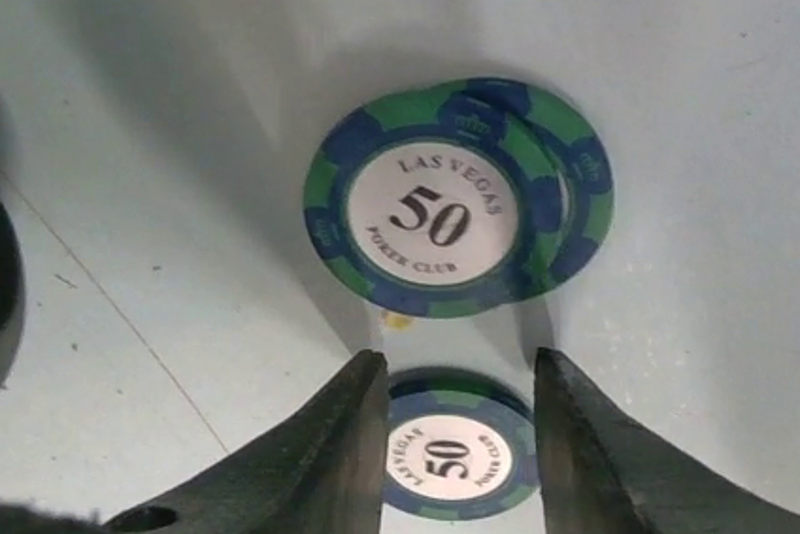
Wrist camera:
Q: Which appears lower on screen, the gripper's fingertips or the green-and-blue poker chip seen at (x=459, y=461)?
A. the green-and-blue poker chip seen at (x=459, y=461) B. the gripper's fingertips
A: A. the green-and-blue poker chip seen at (x=459, y=461)
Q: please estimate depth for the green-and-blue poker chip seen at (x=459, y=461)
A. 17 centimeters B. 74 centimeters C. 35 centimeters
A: A. 17 centimeters
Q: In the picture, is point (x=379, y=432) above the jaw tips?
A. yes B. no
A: B. no
